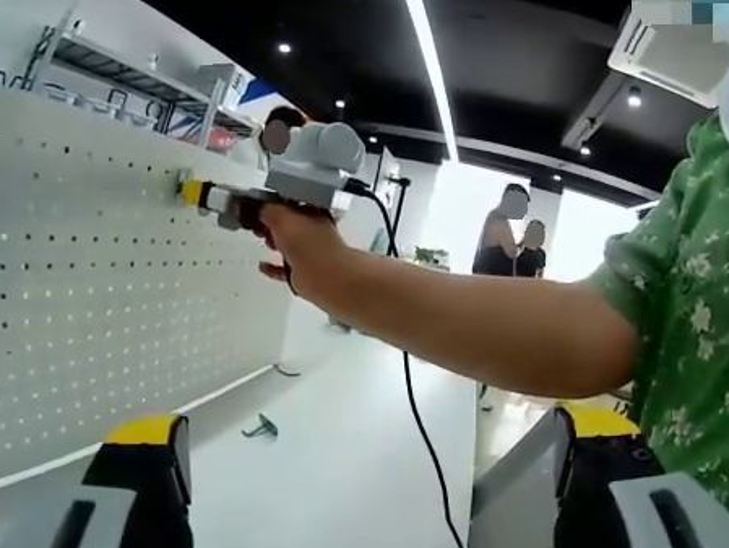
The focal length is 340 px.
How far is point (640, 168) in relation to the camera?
3.790m

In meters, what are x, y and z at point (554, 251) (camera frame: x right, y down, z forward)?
(3.315, -0.362, 5.339)

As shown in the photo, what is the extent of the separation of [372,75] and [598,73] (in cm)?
266.9

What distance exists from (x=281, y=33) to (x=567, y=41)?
290.4 centimetres

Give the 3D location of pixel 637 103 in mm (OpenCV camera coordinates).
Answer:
(2124, -1285, 1778)

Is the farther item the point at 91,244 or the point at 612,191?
the point at 612,191

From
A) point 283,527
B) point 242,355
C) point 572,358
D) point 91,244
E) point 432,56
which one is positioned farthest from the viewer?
point 432,56

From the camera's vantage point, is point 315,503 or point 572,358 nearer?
point 572,358

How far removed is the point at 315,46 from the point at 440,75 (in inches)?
62.32

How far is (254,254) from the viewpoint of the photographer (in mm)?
526

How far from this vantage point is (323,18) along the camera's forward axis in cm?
264.5

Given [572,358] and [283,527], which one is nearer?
[572,358]

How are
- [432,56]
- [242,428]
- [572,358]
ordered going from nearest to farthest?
[572,358]
[242,428]
[432,56]

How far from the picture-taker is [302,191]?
10.98 inches

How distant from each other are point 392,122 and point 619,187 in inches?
167.09

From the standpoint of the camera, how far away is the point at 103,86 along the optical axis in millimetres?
1786

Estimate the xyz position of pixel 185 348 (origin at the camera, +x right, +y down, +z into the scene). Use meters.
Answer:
(-0.247, 0.106, 0.424)

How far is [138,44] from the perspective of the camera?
1907 millimetres

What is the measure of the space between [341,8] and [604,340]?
334.5 centimetres

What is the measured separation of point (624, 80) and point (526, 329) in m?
3.394

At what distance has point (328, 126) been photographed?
0.266 metres

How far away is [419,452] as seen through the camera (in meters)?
0.497

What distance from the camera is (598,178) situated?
4344 mm
